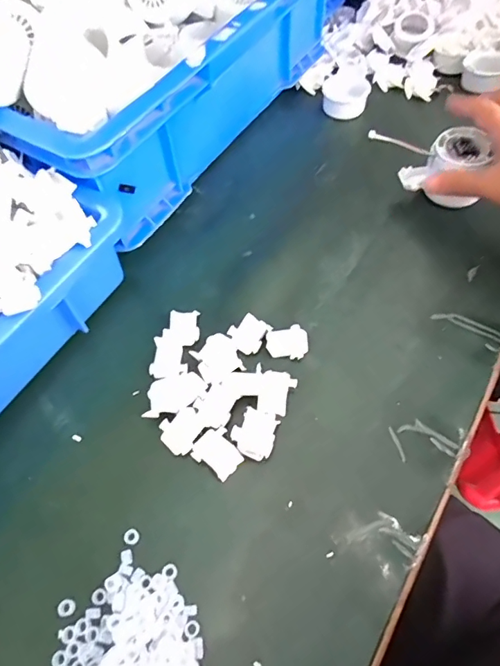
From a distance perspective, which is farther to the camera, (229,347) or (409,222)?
(409,222)

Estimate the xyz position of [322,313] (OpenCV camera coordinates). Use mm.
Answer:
(62, -16, 392)

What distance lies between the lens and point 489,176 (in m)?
0.376

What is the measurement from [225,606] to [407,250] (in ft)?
1.086

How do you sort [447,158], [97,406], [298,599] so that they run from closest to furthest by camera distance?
[298,599], [97,406], [447,158]

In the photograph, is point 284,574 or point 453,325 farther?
point 453,325

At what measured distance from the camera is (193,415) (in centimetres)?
34.6

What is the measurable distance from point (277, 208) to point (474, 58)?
12.24 inches

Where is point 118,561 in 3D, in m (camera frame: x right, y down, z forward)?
(-0.086, 0.149, 0.299)

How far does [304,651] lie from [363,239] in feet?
1.098

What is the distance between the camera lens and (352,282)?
412mm

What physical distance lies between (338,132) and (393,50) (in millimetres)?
155

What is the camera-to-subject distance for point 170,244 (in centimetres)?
45.8

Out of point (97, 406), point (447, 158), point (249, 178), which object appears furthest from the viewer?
point (249, 178)

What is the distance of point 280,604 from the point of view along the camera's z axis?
0.285 m

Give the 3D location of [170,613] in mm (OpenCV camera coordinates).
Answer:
(-49, 171, 279)

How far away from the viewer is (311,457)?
1.086 ft

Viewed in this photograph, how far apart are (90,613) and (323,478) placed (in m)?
0.173

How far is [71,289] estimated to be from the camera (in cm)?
34.4

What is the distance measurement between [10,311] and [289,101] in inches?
16.72

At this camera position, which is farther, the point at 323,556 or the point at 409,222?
the point at 409,222

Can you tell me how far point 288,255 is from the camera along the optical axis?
42.9 cm

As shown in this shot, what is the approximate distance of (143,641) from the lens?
27.1 centimetres
